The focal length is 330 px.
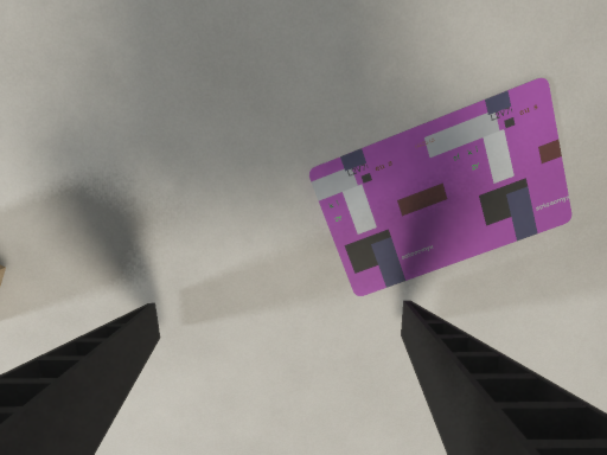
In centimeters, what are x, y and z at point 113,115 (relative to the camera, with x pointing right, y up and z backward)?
(-6.4, 3.8, -11.1)

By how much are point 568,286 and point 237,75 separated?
149 millimetres

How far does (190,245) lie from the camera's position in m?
0.124

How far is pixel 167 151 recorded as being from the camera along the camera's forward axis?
115 mm

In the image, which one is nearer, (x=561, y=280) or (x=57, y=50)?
(x=57, y=50)

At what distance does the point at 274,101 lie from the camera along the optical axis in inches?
4.36

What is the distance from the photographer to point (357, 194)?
0.119 meters

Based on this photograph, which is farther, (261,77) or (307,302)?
(307,302)

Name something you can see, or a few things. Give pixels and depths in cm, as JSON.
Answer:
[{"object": "card", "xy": [446, 188], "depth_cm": 11.9}]

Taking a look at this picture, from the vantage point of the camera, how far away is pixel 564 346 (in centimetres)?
13.8

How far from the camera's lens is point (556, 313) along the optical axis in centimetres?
13.4

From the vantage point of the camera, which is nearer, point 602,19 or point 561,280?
point 602,19

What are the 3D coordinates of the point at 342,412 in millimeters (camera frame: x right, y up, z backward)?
(17, -82, -145)

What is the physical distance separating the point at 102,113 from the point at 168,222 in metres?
0.042

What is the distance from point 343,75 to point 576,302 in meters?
0.129

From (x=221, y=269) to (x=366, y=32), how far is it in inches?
3.82

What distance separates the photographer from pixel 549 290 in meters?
0.131

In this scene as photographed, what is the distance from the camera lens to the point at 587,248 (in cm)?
12.7
